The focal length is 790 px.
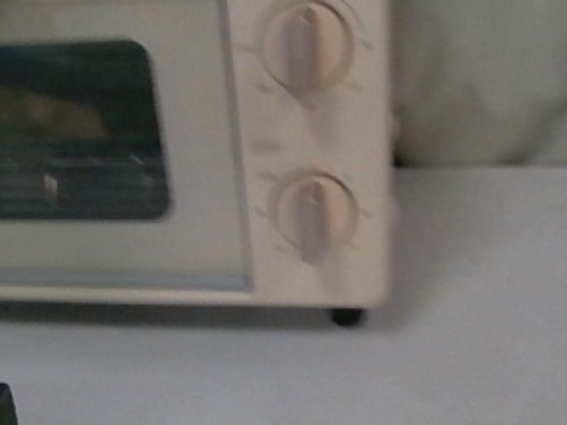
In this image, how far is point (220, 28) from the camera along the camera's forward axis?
0.315 metres

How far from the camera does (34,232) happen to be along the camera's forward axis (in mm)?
376

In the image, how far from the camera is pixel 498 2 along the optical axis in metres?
0.494

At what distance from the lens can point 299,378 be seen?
370mm

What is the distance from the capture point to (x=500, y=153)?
55.9 cm

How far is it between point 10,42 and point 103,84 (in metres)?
0.042

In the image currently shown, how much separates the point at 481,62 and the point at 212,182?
24.5cm

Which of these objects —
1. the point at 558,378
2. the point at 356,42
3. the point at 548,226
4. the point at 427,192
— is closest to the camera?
the point at 356,42

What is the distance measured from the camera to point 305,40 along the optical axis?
1.001 ft

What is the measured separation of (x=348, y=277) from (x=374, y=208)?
3.7 centimetres

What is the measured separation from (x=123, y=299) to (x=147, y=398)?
0.050 m

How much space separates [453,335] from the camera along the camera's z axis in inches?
15.54

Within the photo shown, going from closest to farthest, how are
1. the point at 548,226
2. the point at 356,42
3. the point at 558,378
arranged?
the point at 356,42 → the point at 558,378 → the point at 548,226

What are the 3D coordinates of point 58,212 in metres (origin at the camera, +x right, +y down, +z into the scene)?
(-0.107, 0.000, 0.370)

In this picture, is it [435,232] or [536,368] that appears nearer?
[536,368]

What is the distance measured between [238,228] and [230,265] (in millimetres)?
21

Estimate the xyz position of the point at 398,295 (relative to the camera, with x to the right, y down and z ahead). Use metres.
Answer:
(0.062, 0.045, 0.428)

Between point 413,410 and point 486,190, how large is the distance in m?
0.228

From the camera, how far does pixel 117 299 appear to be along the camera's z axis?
0.381 meters

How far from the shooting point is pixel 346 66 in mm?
316

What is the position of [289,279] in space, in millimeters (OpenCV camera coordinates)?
(3, 31, 367)

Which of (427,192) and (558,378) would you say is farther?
(427,192)

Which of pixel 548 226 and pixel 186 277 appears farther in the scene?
pixel 548 226
